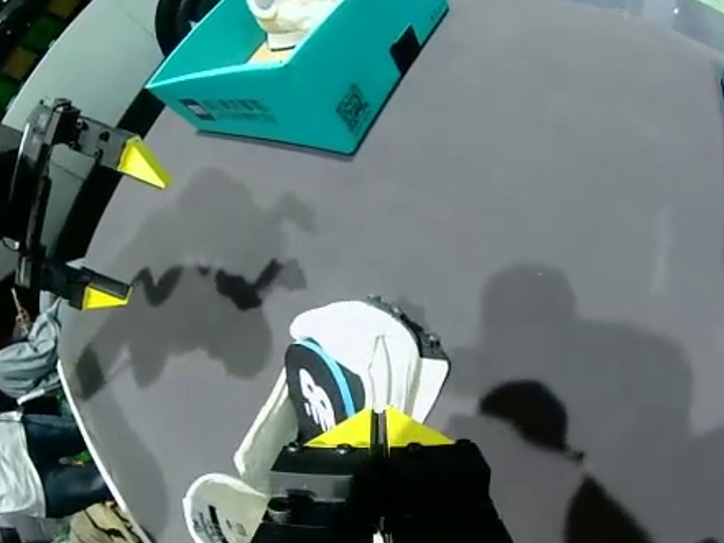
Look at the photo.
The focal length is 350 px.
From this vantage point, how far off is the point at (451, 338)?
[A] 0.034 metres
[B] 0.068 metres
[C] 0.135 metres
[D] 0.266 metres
D
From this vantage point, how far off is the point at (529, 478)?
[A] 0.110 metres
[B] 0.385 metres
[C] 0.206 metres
C
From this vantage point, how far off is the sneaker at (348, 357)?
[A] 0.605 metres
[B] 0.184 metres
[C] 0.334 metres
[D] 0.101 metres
B
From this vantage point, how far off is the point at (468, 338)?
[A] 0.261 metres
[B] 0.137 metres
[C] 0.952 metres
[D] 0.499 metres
A
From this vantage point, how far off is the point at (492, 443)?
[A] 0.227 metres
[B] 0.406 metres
A
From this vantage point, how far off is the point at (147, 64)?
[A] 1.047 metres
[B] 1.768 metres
B
